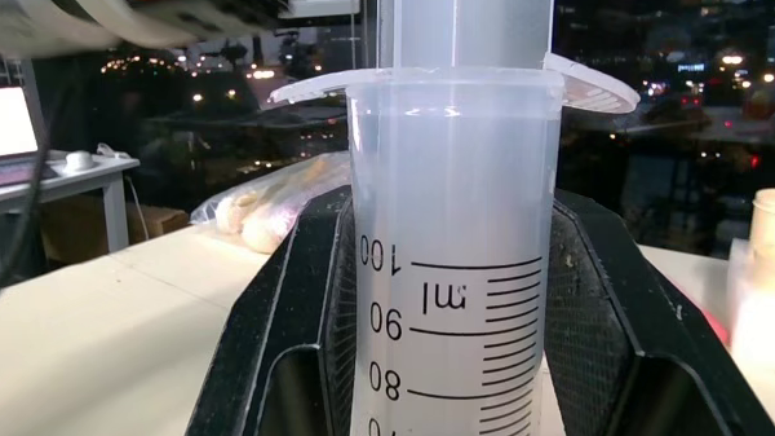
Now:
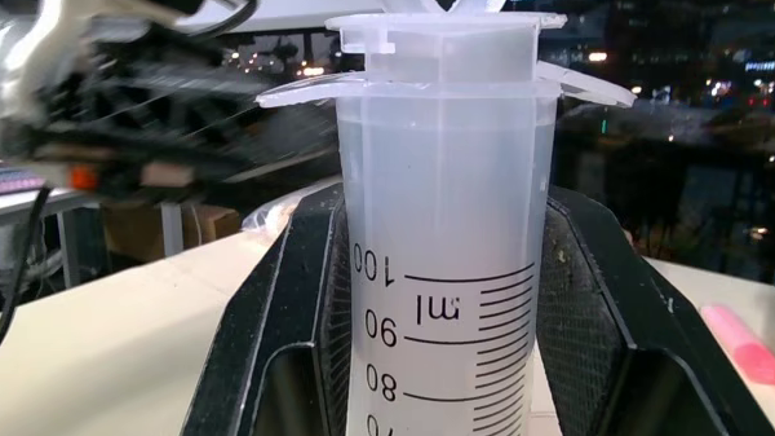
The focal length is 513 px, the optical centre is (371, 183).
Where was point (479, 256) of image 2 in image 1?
moved
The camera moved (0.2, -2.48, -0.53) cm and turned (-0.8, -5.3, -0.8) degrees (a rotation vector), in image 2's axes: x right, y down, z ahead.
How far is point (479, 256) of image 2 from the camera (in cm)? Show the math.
In image 1: it moved, so can't triangulate
Depth ≈ 7.3 cm
